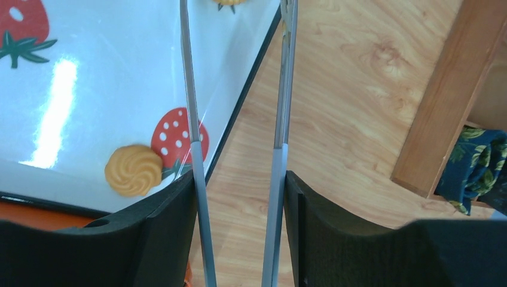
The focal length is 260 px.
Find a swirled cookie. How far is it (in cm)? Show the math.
Position in the image: (133, 170)
Edge pixels: (104, 170), (161, 170)
Span in pixels = 161 - 104 = 57 px
Physical span ~ 4.1 cm
Distance from the camera = focal length * physical span / span in pixels = 260 * 4.1 / 57 = 18.7 cm
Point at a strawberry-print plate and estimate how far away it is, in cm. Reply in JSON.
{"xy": [94, 100], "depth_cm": 18.0}
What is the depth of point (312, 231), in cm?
7.5
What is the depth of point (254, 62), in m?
0.204
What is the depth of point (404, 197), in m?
0.334
